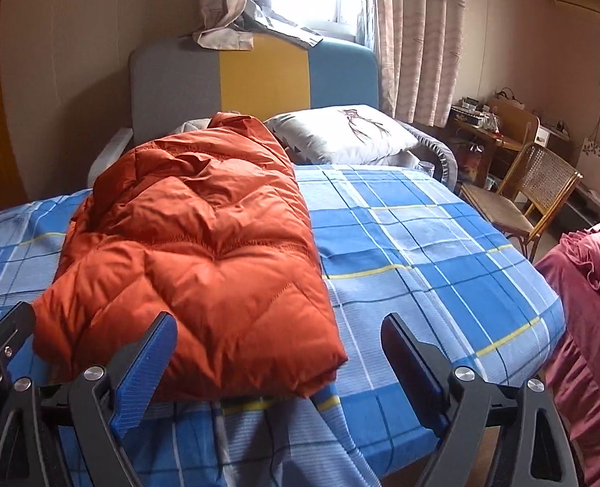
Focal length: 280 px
the orange puffer jacket at pixel x=197, y=256 z distance from camera	7.6 in
distance from camera to the pillow at pixel x=344, y=132	33.4 in
deeper of the spot at x=340, y=214 and the headboard at pixel x=253, y=77	the headboard at pixel x=253, y=77
